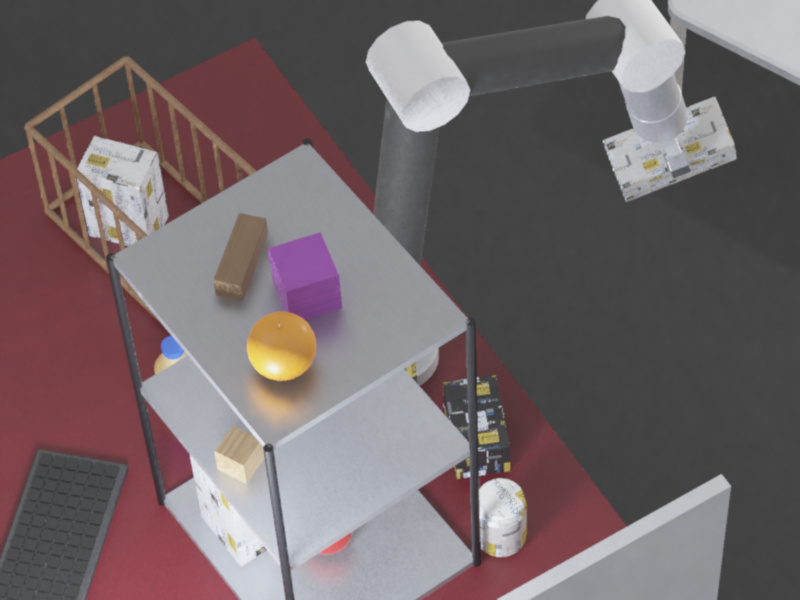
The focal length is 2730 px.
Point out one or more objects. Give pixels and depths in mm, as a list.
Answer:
- jar [502, 517]: 3578 mm

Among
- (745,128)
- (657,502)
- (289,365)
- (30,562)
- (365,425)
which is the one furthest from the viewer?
(745,128)

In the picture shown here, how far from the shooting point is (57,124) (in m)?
5.16

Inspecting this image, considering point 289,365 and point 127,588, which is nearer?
point 289,365

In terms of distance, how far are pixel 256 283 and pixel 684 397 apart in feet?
5.52

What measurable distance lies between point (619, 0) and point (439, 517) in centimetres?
74.0

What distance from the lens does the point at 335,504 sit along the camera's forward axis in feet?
11.08

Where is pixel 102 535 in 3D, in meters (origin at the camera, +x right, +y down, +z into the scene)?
(-0.402, 0.318, 3.686)

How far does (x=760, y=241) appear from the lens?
4942mm

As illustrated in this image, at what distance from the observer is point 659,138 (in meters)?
3.67

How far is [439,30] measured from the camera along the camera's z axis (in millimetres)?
5254

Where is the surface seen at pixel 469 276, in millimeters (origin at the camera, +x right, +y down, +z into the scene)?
(125, -42, 4921)

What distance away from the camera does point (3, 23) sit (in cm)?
530.4

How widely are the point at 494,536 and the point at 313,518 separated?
34.1cm

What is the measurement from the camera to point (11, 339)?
389.1 cm

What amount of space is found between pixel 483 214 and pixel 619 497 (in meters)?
0.65

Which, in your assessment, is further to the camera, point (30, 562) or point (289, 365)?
point (30, 562)

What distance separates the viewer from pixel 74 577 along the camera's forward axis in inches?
143.59
